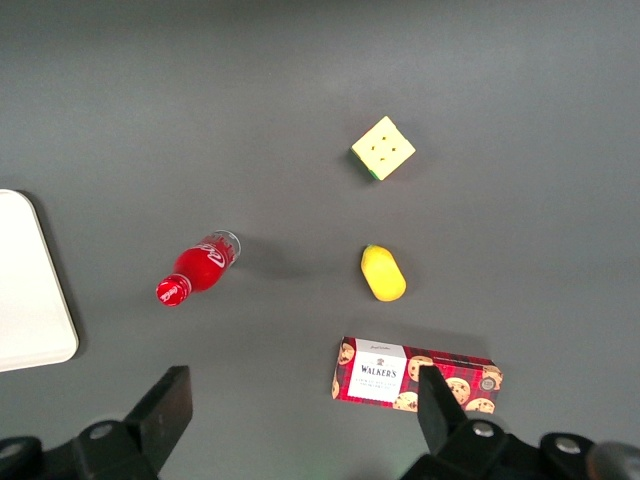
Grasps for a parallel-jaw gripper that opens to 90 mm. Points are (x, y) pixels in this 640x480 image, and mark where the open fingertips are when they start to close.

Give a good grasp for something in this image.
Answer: [[168, 262], [202, 296]]

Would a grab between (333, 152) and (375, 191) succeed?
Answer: No

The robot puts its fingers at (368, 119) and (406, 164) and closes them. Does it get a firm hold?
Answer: Yes

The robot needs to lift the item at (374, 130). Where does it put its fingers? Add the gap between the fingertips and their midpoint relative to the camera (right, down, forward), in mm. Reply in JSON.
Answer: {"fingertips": [[356, 169], [403, 129]], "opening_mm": 78, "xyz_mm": [71, -117, 498]}

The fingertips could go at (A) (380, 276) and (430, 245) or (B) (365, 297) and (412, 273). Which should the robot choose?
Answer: B

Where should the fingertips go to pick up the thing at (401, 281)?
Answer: [[360, 281], [401, 259]]

